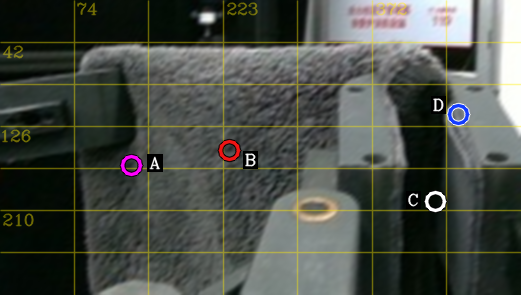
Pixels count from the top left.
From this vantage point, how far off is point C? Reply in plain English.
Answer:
10 cm, roughly.
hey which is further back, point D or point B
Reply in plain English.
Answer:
Point B is further away.
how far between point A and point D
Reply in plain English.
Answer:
Looks like 13 cm.
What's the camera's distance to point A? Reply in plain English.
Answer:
Point A sits about 19 cm away.
